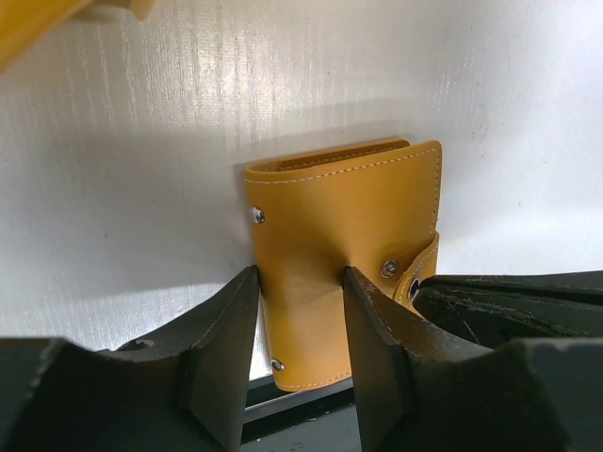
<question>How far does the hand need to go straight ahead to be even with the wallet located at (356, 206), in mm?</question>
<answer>13 millimetres</answer>
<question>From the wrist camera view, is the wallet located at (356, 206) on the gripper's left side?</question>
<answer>no</answer>
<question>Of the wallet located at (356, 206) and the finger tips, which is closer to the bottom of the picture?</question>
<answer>the finger tips</answer>
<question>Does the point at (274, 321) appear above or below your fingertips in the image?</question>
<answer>below</answer>
